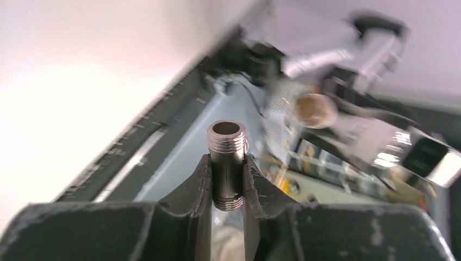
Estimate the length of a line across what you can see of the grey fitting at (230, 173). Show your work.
True size ≈ 4.9 cm
Edge pixels: (226, 120), (233, 209)
Size in the image = √((233 − 226)² + (209 − 120)²) = 89 px
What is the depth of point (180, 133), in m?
0.49
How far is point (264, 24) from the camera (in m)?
0.72
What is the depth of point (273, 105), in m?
0.91
